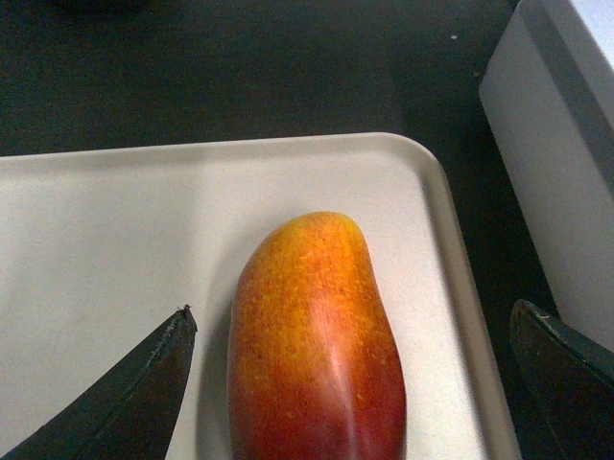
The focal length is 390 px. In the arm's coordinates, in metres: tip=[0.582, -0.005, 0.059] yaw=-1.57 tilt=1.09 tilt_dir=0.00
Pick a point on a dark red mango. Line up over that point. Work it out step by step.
Dark red mango: pixel (317, 345)
Going straight down, the gripper lands at: (348, 344)
Offset right in the picture ≈ -0.009 m
Offset up in the picture ≈ 0.000 m
Picture right, in the arm's axes = (cos(yaw), sin(yaw)) = (cos(-1.57), sin(-1.57)) = (0.001, -1.000)
Picture up, in the arm's axes = (-sin(yaw), cos(yaw)) = (1.000, 0.001)
Move = offset right · picture right + offset up · picture up = -0.009 · (0.001, -1.000) + 0.000 · (1.000, 0.001) = (0.000, 0.009) m
Target = tip + move = (0.582, -0.005) + (0.000, 0.009) = (0.582, 0.004) m
Distance to move = √(0.000² + 0.009²) = 0.009 m
Lined up to begin with (within 0.02 m)? 0.009 < 0.02, so yes
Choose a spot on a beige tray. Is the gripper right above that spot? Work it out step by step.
Beige tray: pixel (96, 249)
Going straight down, the gripper lands at: (348, 344)
Offset right in the picture ≈ -0.121 m
Offset up in the picture ≈ 0.068 m
Picture right, in the arm's axes = (cos(yaw), sin(yaw)) = (cos(-1.57), sin(-1.57)) = (0.001, -1.000)
Picture up, in the arm's axes = (-sin(yaw), cos(yaw)) = (1.000, 0.001)
Move = offset right · picture right + offset up · picture up = -0.121 · (0.001, -1.000) + 0.068 · (1.000, 0.001) = (0.068, 0.121) m
Target = tip + move = (0.582, -0.005) + (0.068, 0.121) = (0.650, 0.116) m
Distance to move = √(0.068² + 0.121²) = 0.139 m
Lined up (within 0.02 m)? 0.139 ≥ 0.02, so no
